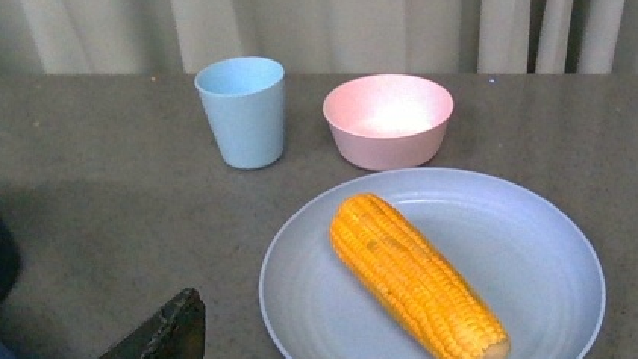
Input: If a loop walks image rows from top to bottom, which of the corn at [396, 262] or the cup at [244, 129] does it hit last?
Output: The corn
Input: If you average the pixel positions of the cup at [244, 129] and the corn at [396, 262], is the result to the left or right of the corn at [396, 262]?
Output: Left
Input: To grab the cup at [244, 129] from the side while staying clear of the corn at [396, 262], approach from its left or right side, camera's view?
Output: Left
